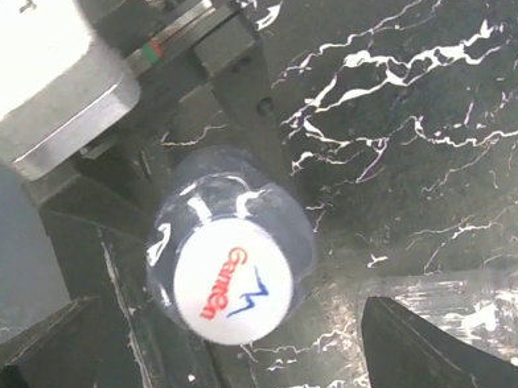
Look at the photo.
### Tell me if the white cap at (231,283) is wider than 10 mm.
Yep.

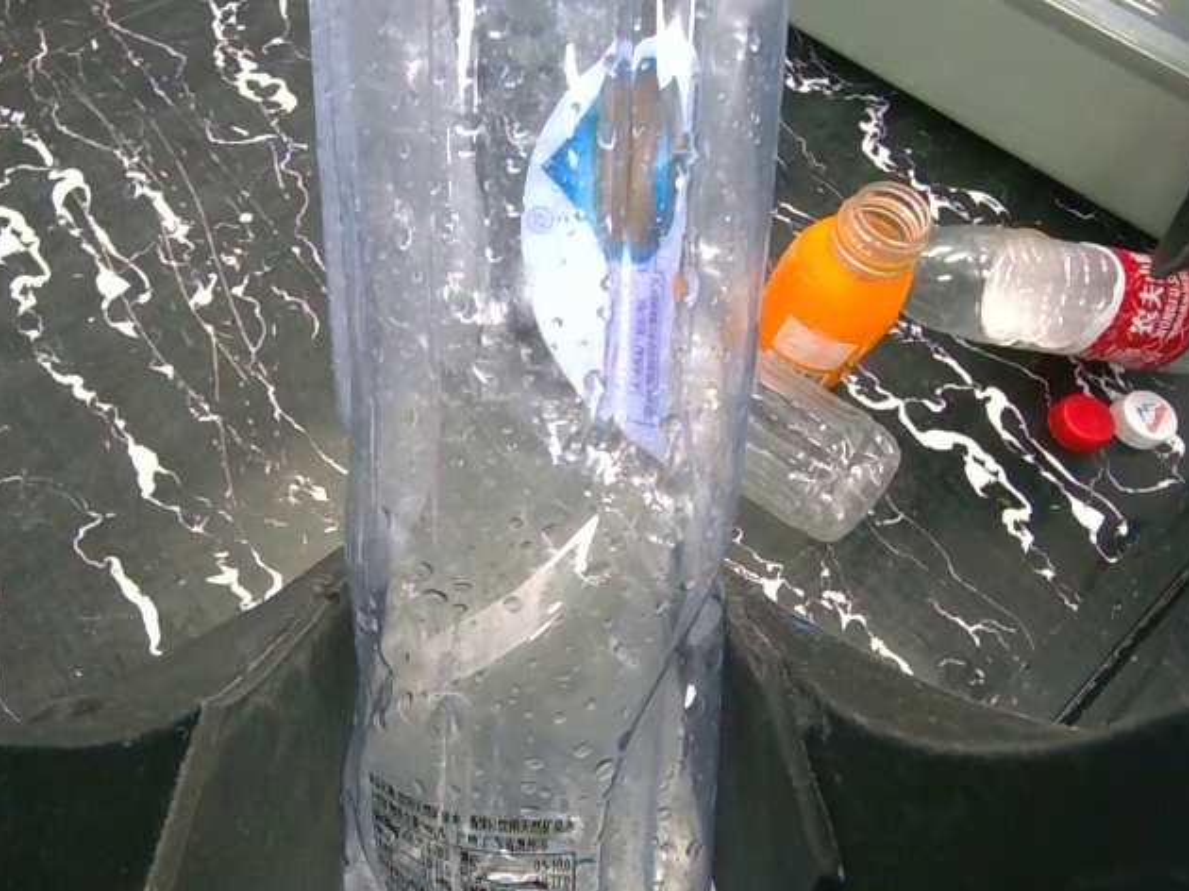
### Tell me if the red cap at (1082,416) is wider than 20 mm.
Yep.

